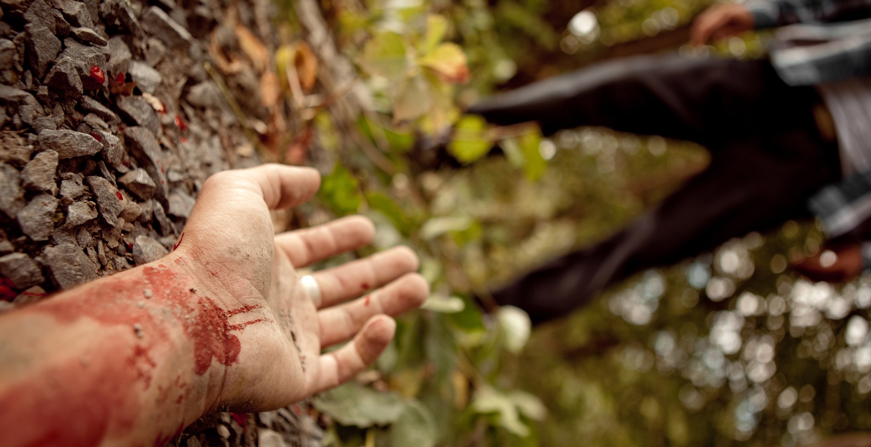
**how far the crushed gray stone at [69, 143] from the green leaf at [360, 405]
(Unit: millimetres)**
226

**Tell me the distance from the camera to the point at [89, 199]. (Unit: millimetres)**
256

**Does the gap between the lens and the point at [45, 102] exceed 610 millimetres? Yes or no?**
no

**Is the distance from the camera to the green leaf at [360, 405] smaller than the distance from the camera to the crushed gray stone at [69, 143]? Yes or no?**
no

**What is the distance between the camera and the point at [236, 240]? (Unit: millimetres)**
270

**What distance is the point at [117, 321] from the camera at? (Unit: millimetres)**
219

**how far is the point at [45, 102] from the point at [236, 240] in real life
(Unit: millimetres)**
99

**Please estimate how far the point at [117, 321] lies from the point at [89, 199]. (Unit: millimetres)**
69

